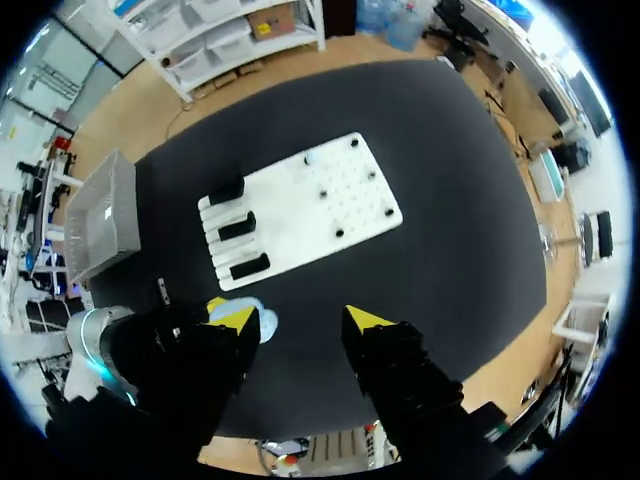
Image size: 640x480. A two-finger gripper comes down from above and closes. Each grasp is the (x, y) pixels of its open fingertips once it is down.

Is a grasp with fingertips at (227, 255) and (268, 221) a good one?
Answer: No

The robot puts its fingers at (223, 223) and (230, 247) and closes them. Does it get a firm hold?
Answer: Yes

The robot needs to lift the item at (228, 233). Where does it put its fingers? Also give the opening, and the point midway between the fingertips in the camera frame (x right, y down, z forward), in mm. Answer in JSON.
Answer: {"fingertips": [[238, 216], [246, 242]], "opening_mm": 41, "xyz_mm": [-97, -6, 304]}

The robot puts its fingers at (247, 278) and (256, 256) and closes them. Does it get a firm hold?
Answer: No

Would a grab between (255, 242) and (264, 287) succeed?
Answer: Yes

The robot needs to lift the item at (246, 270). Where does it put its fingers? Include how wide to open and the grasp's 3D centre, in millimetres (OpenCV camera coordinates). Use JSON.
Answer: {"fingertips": [[249, 253], [259, 280]], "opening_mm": 41, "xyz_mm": [-76, 48, 297]}

